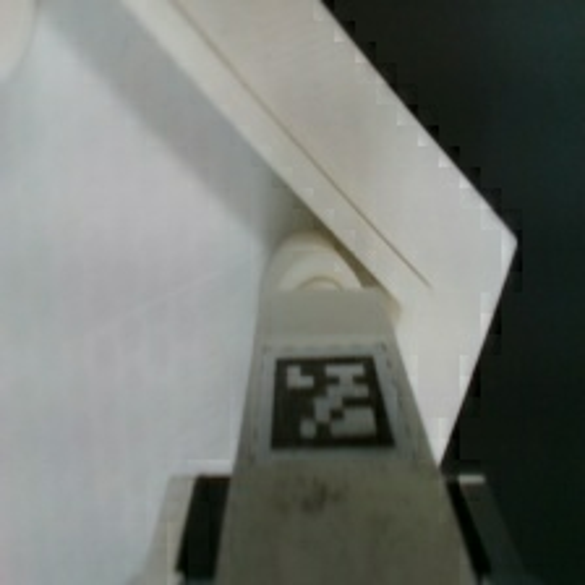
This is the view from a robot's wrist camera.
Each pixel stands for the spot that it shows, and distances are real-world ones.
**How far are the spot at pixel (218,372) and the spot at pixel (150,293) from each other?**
2.8 cm

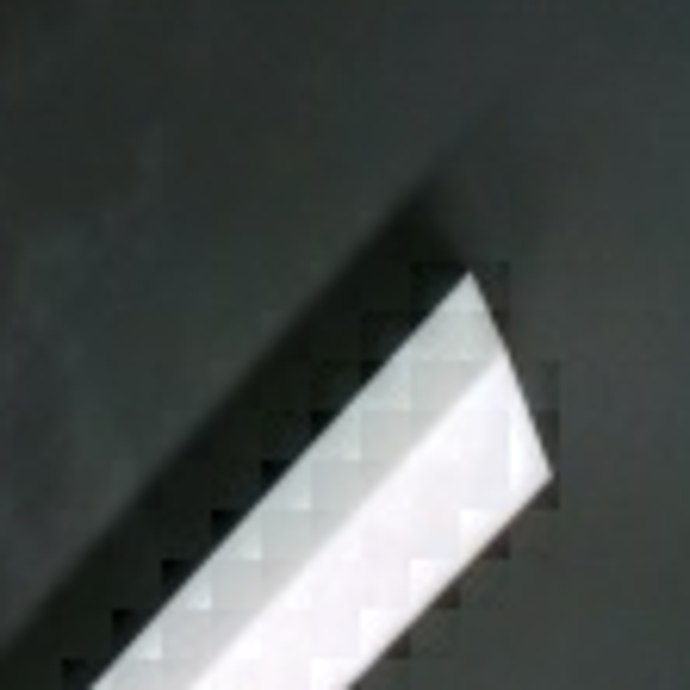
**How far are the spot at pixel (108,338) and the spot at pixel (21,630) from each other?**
5.1 cm

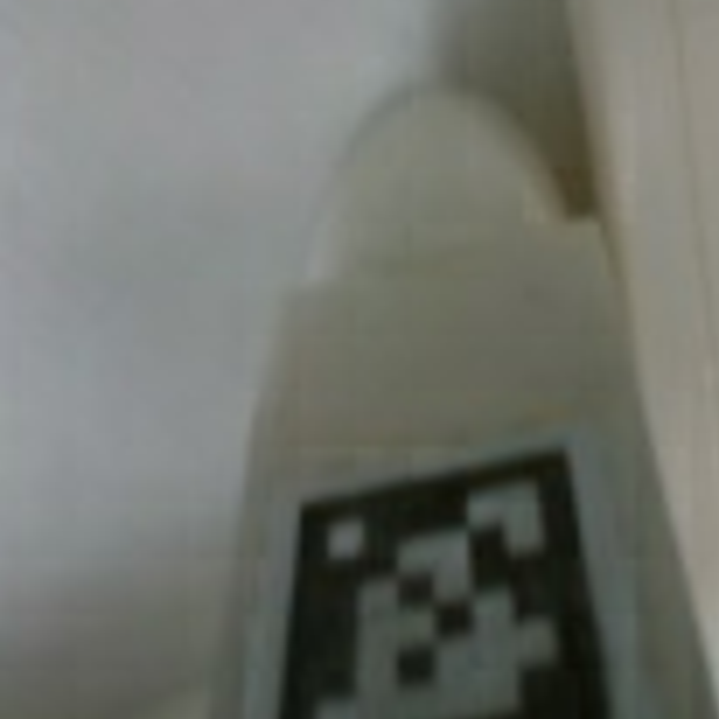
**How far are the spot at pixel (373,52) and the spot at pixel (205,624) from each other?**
4.9 cm

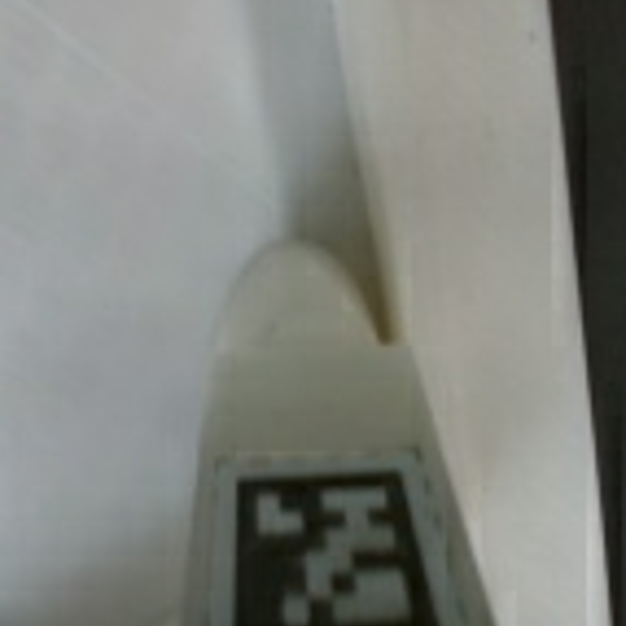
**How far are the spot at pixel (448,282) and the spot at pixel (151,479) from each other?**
6.5 cm

